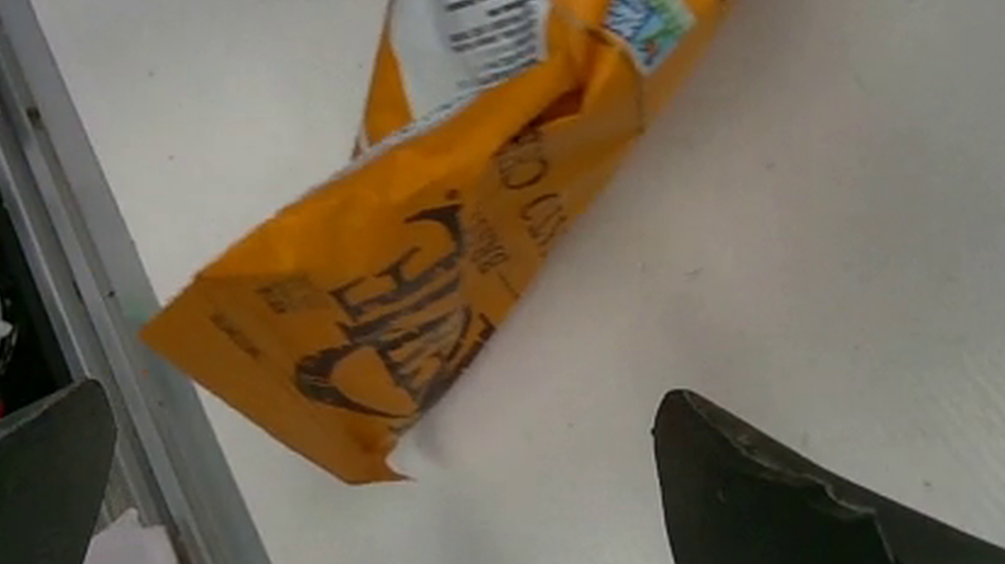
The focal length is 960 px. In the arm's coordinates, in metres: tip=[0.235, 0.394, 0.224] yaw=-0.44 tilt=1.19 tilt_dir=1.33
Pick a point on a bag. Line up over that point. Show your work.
Bag: at (541, 76)
Going straight down, the gripper lands at: (660, 490)
Gap right in the picture: about 0.005 m, ignoring height (the point only appears left of the landing spot because of the viewpoint)
Gap up in the picture: about 0.091 m
Picture right, in the arm's axes = (cos(yaw), sin(yaw)) = (cos(-0.44), sin(-0.44)) = (0.905, -0.426)
Picture up, in the arm's axes = (-sin(yaw), cos(yaw)) = (0.426, 0.905)
Move = gap right * picture right + gap up * picture up = 0.005 * (0.905, -0.426) + 0.091 * (0.426, 0.905) = (0.043, 0.080) m
New position = tip + move = (0.235, 0.394) + (0.043, 0.080) = (0.278, 0.474) m
Length of the move = sqrt(0.043^2 + 0.080^2) = 0.091 m
Lined up before the move (within 0.02 m)? 0.091 >= 0.02, so no
